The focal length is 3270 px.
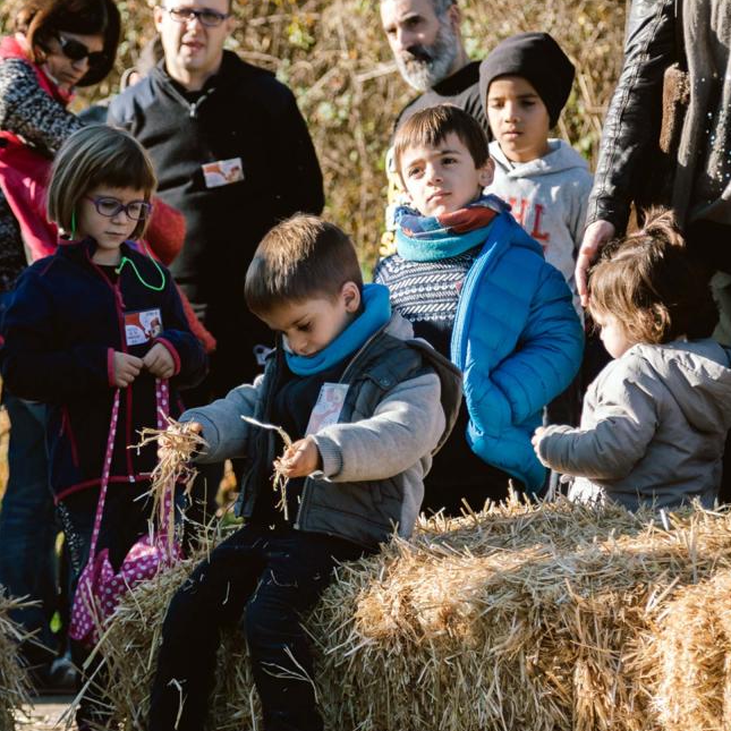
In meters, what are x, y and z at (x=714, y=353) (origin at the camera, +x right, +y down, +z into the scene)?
(1.07, -0.04, 9.99)

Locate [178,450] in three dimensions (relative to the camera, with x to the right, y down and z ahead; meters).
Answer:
(-0.52, 0.24, 9.04)

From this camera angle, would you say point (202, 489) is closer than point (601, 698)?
No

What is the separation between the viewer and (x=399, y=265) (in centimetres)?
1163

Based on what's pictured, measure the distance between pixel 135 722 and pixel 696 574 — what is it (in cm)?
225

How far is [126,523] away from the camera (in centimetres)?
1054

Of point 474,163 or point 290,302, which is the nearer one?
point 290,302

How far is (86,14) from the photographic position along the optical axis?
13.1 m

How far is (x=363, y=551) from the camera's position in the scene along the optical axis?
9.19 meters

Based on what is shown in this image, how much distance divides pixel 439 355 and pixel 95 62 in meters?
4.52

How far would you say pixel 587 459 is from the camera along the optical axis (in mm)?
9683

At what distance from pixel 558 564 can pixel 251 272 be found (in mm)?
1527

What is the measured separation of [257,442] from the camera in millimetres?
9414

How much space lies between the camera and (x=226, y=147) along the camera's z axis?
542 inches

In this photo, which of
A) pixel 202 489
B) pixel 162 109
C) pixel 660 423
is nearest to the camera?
pixel 660 423

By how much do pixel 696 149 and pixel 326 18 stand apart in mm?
13100

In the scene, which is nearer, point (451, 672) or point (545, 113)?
point (451, 672)

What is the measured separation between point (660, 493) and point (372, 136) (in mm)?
13345

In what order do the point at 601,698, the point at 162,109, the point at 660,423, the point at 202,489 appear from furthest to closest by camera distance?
the point at 162,109
the point at 202,489
the point at 660,423
the point at 601,698

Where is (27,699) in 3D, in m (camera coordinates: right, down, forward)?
(-1.05, 1.04, 10.16)

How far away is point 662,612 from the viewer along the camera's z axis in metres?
7.76

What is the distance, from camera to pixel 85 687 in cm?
947

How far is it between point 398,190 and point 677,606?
5.37 meters
